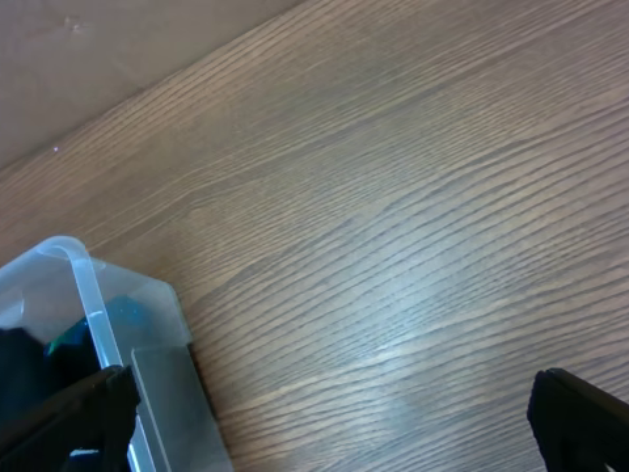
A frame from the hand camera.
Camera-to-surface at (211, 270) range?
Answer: around 440 millimeters
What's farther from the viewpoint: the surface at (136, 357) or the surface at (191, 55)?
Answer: the surface at (191, 55)
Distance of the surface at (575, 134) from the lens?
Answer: around 363 millimeters
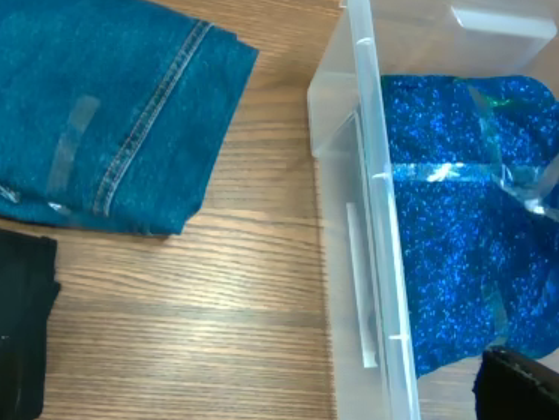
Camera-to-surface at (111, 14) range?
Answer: around 329 millimeters
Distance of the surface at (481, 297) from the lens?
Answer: around 355 millimeters
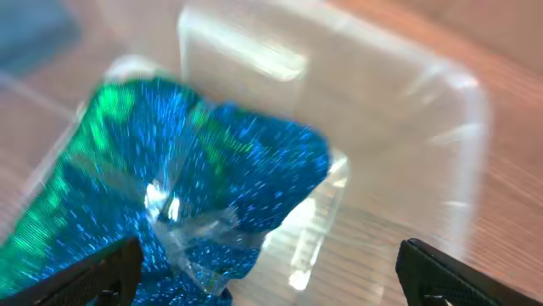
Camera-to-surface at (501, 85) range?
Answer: around 325 millimeters
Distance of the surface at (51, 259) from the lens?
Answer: around 165 millimeters
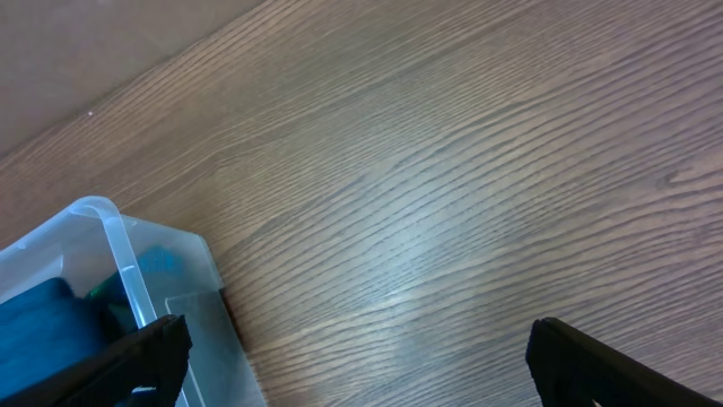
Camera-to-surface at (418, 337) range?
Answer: around 347 millimeters
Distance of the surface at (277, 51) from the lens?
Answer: around 436 millimeters
